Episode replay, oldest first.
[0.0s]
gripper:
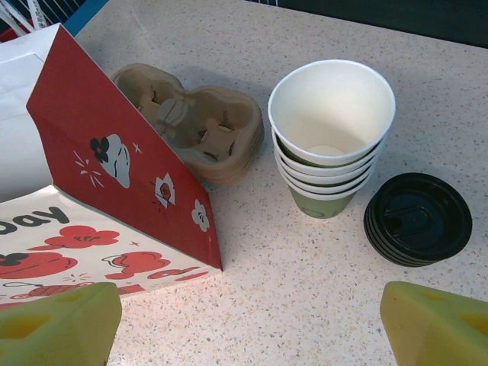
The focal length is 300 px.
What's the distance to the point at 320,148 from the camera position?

289 millimeters

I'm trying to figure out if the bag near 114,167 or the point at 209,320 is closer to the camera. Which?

The bag near 114,167

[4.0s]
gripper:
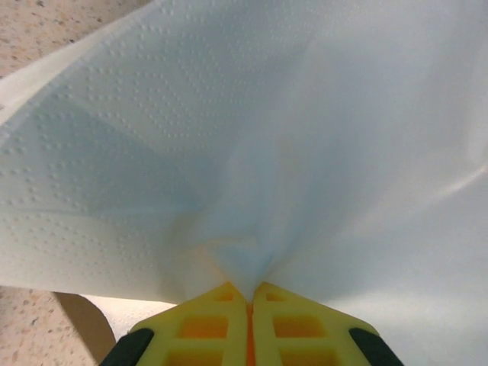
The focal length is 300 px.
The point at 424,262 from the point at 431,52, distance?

115 millimeters

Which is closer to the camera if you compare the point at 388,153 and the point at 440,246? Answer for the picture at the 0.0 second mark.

The point at 440,246

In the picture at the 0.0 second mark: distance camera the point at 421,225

301 millimeters

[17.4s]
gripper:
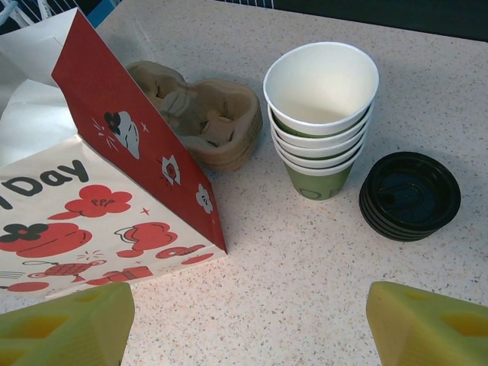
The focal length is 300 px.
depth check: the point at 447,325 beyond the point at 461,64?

Nope

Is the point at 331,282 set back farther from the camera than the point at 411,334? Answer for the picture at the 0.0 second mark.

Yep

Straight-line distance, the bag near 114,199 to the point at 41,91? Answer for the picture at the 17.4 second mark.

76 millimeters

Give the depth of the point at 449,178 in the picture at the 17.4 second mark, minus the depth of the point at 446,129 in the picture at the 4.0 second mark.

139 millimeters

